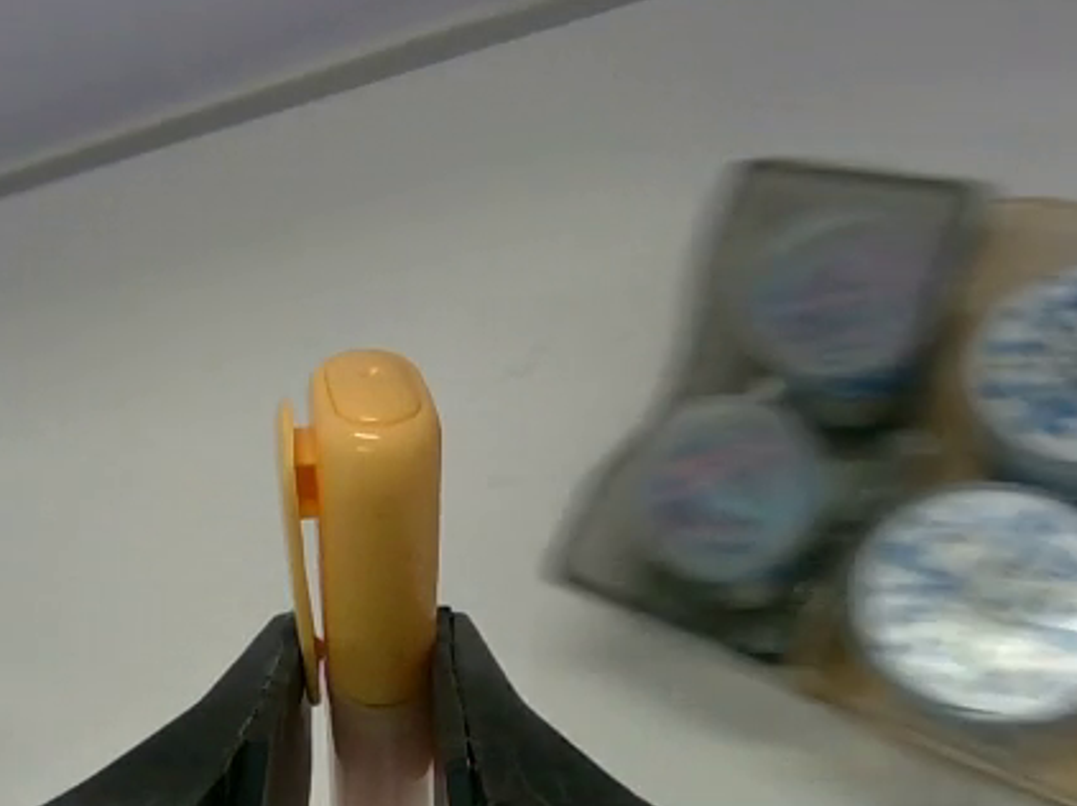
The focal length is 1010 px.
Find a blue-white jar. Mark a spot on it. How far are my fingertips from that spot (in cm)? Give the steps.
Where the fingertips would meet: pixel (375, 637), depth ≈ 14.9 cm
Blue-white jar: pixel (999, 603), depth ≈ 24.5 cm
Ahead = object depth - fingertip depth = 24.5 - 14.9 = 9.6 cm
Right of the fingertips ≈ 14.9 cm
Down from the fingertips ≈ 0.4 cm
Straight-line distance = sqrt(ahead^2 + right^2 + down^2) = sqrt(9.6^2 + 14.9^2 + 0.4^2) = 17.7 cm
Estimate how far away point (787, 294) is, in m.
0.323
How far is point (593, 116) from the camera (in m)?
0.460
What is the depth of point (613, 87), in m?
0.460
